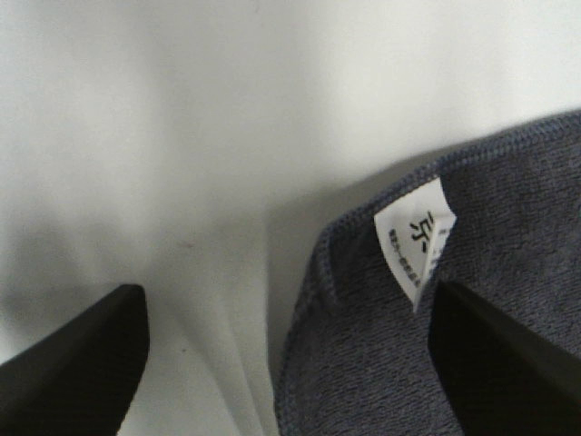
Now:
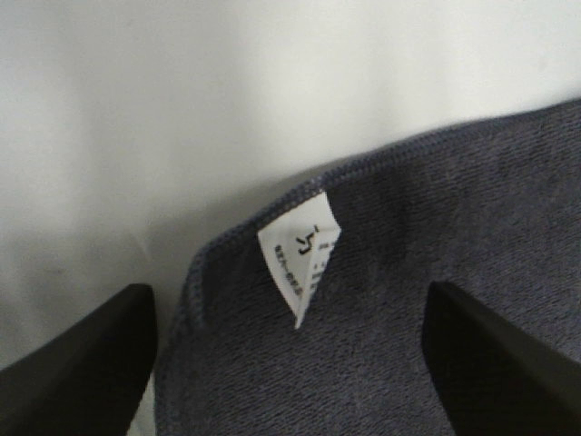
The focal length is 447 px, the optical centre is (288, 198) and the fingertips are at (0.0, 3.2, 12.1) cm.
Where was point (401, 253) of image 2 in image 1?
[517, 243]
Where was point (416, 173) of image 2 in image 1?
[536, 161]
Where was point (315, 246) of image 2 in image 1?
[435, 231]
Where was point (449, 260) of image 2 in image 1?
[567, 253]
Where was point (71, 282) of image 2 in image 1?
[200, 255]
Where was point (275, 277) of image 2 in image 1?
[389, 261]
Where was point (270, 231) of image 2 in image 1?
[385, 215]
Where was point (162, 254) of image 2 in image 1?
[277, 235]
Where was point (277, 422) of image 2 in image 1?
[383, 405]
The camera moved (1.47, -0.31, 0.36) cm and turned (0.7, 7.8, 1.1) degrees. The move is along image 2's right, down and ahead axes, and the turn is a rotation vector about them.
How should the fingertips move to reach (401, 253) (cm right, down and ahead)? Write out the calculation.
Same point in image 1: (517, 243)
Lens distortion: small
Corrected for the turn = (517, 243) rotated by (-0.7, -7.8, -1.1) degrees = (446, 242)
Disparity in x = 446 - 401 = 45 px
Pixels from centre = 446 - 288 = 158 px
Depth = (focal length × move right - pixels from centre × move ahead) / disparity = (447 × 1.47 - 158 × 0.36) / 45 = (657.09 - 56.88) / 45 = 600.21 / 45 = 13.3 cm
Right of the camera = (x - centre x) × depth / focal length = (401 - 288) × 13.3 / 447 = 3.4 cm
Down from the camera = (y - centre y) × depth / focal length = (253 - 198) × 13.3 / 447 = 1.6 cm
Offset = (right, down, depth) - fingertips = (3.4, 1.6, 13.3) - (0.0, 3.2, 12.1) = (3.4, -1.6, 1.2) cm
Between the fingers? no
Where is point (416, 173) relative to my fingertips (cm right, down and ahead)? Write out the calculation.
Same point in image 1: (536, 161)
Lens distortion: small
Corrected for the turn = (536, 161) rotated by (-0.7, -7.8, -1.1) degrees = (461, 165)
Disparity in x = 461 - 416 = 45 px
Pixels from centre = 461 - 288 = 173 px
Depth = (focal length × move right - pixels from centre × move ahead) / disparity = (447 × 1.47 - 173 × 0.36) / 45 = (657.09 - 62.28) / 45 = 594.81 / 45 = 13.2 cm
Right of the camera = (x - centre x) × depth / focal length = (416 - 288) × 13.2 / 447 = 3.8 cm
Down from the camera = (y - centre y) × depth / focal length = (173 - 198) × 13.2 / 447 = -0.7 cm
Offset = (right, down, depth) - fingertips = (3.8, -0.7, 13.2) - (0.0, 3.2, 12.1) = (3.8, -3.9, 1.1) cm
Between the fingers? no
